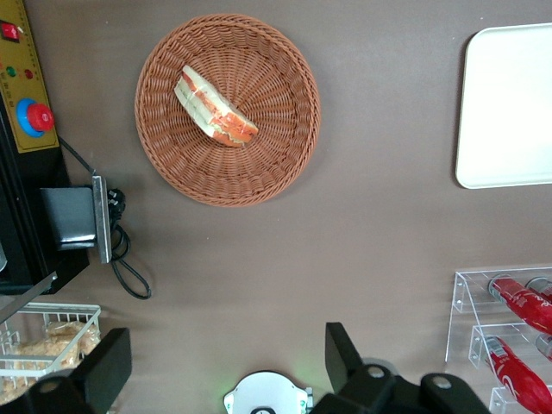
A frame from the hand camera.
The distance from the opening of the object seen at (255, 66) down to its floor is 2.0 in.
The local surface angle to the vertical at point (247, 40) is 38°.
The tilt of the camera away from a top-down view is 16°.
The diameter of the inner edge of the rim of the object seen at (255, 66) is 10.7 in.
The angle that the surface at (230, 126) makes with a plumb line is 59°.
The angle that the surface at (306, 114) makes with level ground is 53°.
